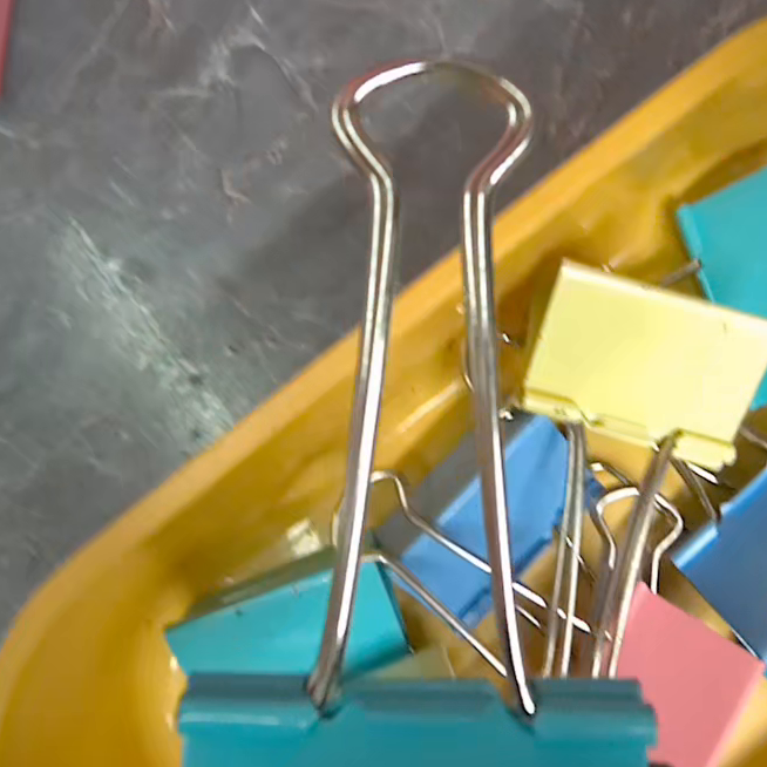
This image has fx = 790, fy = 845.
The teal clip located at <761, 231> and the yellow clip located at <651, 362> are 4.5 cm apart.
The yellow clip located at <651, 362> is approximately 3.3 cm in width.
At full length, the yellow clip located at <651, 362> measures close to 4.9 cm.
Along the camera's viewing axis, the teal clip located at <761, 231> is 19.0 cm out.
